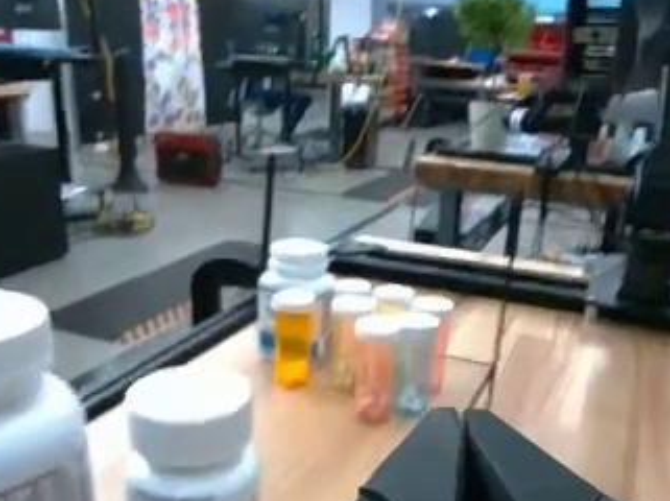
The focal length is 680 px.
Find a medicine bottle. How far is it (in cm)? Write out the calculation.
Pixel: (295, 309)
Opposite edges: (293, 288), (300, 386)
Span in pixels = √((300 − 293)² + (386 − 288)²) = 98 px
True span ≈ 6.9 cm
Distance from the camera = focal length × true span ÷ span in pixels = 680 × 6.9 ÷ 98 = 47.9 cm
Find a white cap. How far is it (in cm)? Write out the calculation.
Pixel: (188, 403)
Opposite edges: (128, 418), (251, 418)
Span in pixels = 251 − 128 = 123 px
True span ≈ 4.4 cm
Distance from the camera = focal length × true span ÷ span in pixels = 680 × 4.4 ÷ 123 = 24.3 cm
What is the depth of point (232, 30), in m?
4.981
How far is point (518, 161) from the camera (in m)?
1.791
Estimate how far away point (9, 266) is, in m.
3.123
